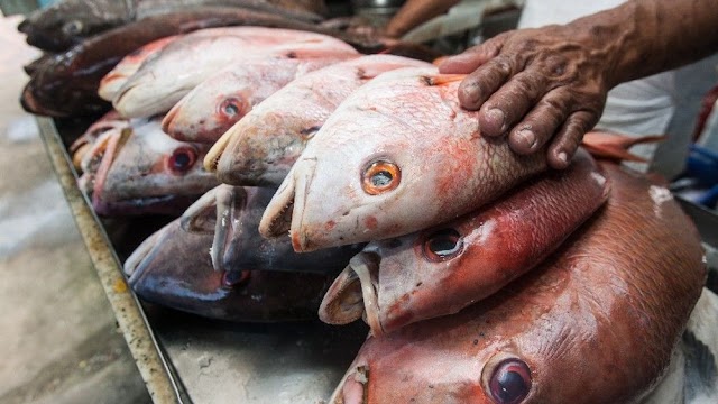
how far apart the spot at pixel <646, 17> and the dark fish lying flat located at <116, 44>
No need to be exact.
about 61 cm
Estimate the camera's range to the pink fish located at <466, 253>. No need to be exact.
about 43 cm
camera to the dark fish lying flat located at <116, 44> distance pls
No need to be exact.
about 86 cm
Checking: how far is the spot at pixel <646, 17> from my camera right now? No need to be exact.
about 63 cm
